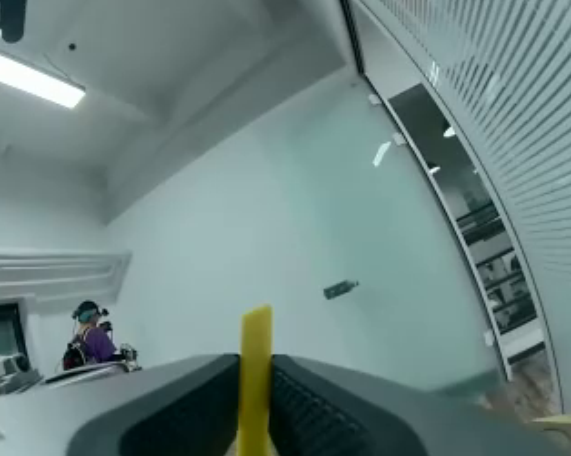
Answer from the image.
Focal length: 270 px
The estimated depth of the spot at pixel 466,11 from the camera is 50.5 cm.
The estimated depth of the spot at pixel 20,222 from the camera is 205.2 cm.
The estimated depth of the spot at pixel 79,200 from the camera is 275.6 cm.
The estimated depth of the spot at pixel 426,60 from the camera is 83.0 cm.
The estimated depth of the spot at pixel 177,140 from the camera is 258.5 cm.
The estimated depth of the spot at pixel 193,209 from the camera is 241.6 cm.
